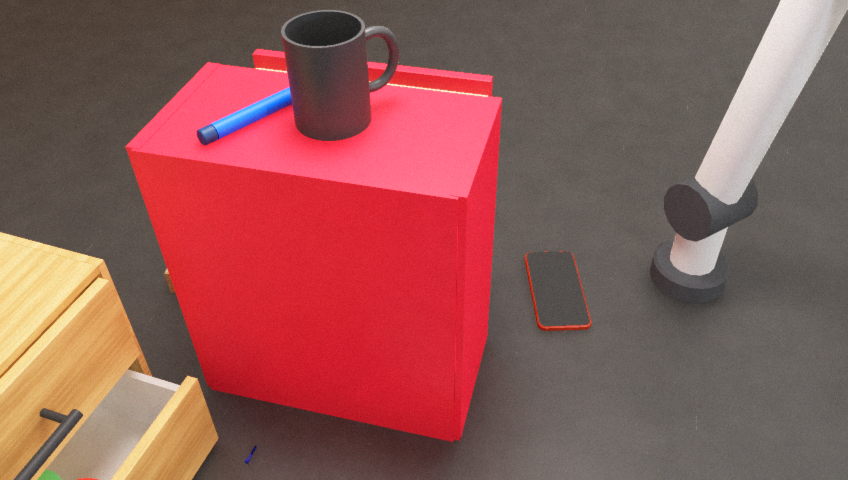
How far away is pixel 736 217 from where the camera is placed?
0.923m

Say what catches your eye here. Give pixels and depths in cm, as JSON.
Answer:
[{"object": "marker", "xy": [244, 117], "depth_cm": 68.6}]

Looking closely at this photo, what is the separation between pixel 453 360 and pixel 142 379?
336mm

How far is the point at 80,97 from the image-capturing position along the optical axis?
4.687 feet

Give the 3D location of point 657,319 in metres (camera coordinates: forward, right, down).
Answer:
(0.980, 0.309, 0.105)

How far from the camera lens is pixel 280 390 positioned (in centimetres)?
86.9

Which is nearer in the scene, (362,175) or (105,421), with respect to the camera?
(362,175)

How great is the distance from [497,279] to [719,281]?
0.967 ft

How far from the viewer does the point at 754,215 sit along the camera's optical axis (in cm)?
113.5

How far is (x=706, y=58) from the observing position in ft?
4.934

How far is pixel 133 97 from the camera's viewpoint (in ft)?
4.677

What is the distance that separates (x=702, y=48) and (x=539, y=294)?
824 millimetres

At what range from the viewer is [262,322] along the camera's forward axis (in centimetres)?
79.0

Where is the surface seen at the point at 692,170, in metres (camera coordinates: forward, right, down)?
(1.223, 0.443, -0.115)

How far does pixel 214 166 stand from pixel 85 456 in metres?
0.400

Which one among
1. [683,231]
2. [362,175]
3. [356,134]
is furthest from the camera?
[683,231]

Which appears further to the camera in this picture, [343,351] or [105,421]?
[105,421]

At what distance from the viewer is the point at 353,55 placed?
0.633 meters
